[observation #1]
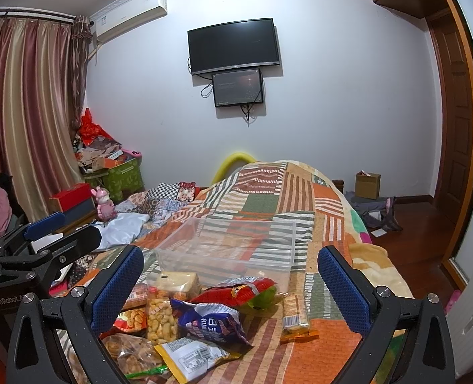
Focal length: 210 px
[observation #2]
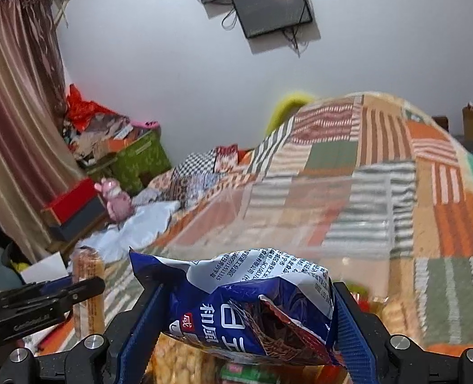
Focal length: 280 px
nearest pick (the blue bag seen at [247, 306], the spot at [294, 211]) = the blue bag seen at [247, 306]
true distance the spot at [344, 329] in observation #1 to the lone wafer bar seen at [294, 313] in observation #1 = 8.5 cm
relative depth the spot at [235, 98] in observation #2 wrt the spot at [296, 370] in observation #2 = 153.7 cm
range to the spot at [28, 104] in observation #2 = 147.8 cm
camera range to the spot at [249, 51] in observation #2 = 154.1 cm
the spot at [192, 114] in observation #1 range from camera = 171.4 cm
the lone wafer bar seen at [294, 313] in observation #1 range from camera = 25.6 cm
